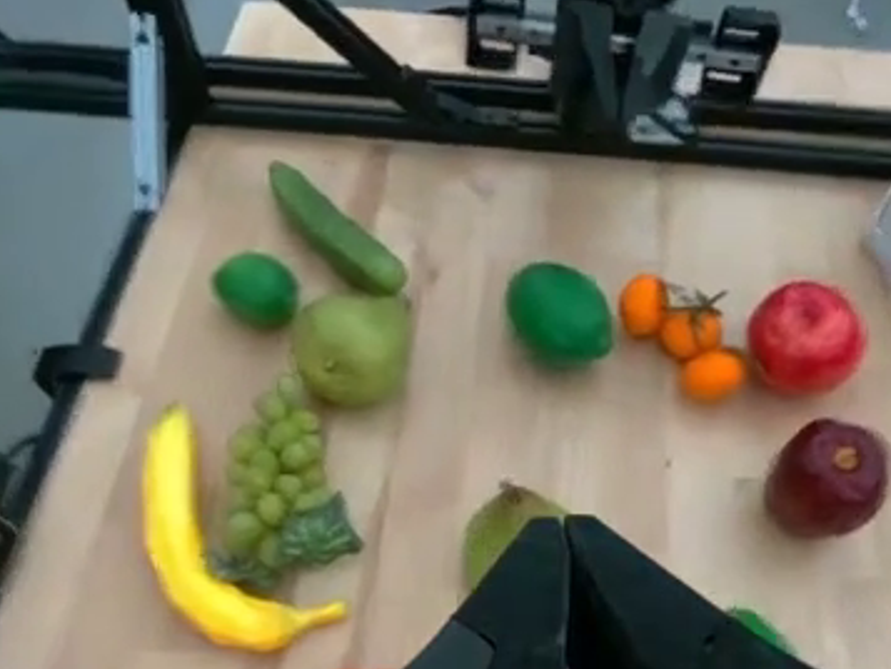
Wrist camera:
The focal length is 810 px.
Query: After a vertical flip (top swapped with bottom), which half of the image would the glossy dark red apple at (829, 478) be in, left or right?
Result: right
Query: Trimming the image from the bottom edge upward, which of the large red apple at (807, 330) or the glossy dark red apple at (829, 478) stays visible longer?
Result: the large red apple
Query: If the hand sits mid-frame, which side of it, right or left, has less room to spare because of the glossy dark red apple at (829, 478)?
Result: right
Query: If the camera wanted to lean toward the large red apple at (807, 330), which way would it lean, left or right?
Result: right
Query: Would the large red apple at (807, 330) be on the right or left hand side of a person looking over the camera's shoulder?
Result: right
